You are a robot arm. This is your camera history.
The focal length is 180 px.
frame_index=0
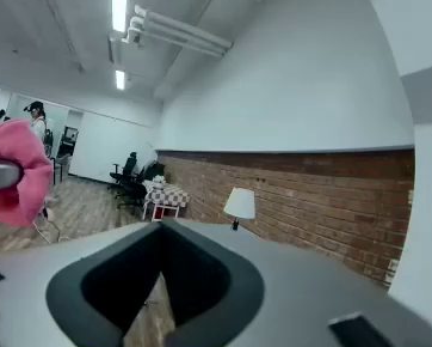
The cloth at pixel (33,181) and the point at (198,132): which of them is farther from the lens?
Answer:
The point at (198,132)
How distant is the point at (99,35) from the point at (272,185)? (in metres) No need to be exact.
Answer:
3.7 meters
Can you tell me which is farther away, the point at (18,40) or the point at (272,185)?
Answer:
The point at (18,40)
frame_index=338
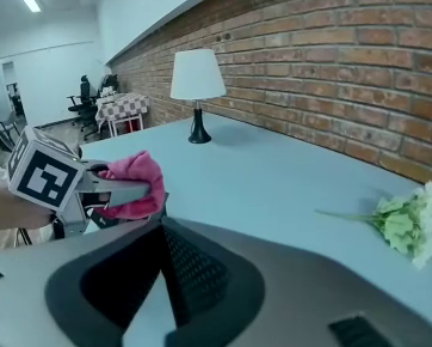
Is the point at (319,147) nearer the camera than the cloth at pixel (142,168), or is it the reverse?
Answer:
The cloth at pixel (142,168)
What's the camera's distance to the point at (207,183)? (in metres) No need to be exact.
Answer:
0.5 meters
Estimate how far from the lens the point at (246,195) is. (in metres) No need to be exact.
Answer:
0.5 meters
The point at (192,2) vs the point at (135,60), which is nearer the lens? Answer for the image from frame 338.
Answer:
The point at (192,2)
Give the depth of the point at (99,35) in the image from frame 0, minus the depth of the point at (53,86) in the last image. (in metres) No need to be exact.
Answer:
-0.5 meters
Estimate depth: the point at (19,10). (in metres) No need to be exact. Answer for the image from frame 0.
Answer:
1.0 meters
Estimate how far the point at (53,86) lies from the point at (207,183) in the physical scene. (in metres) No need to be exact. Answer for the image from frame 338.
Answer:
4.7 meters
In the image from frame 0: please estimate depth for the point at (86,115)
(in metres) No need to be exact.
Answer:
4.0 meters
